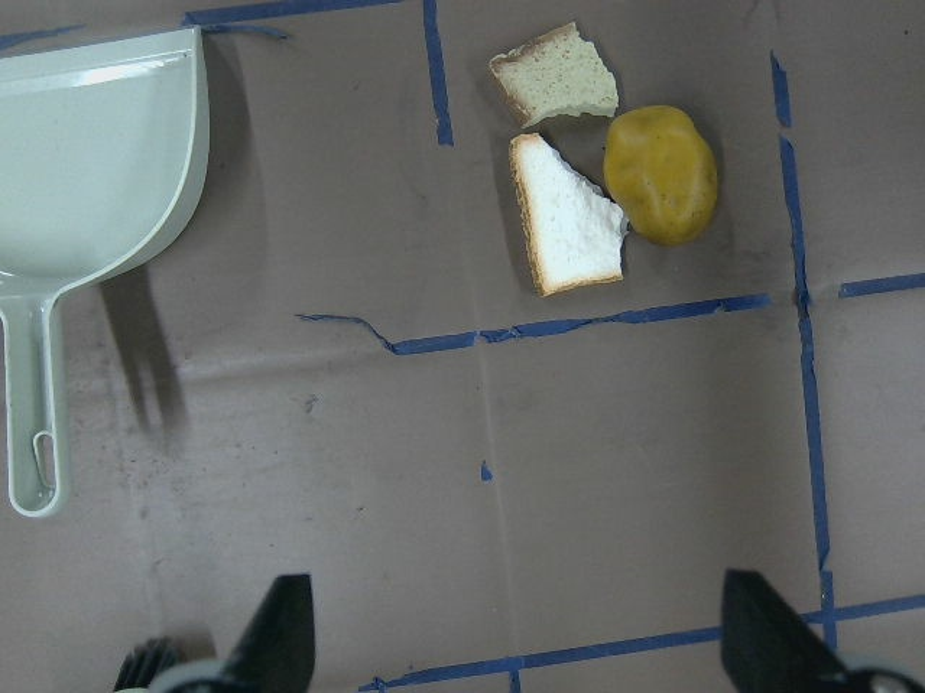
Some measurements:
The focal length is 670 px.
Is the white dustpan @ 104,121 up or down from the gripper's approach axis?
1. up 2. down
1
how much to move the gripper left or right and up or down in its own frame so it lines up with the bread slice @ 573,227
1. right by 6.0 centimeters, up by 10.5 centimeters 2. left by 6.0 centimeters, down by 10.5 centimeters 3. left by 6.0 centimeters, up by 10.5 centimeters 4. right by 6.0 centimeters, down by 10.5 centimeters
1
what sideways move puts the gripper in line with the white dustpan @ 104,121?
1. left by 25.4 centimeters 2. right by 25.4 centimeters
1
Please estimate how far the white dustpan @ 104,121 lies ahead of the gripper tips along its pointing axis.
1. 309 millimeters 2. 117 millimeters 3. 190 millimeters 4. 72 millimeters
1
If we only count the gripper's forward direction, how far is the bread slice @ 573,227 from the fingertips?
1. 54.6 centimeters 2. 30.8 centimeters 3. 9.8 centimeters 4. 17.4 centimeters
2
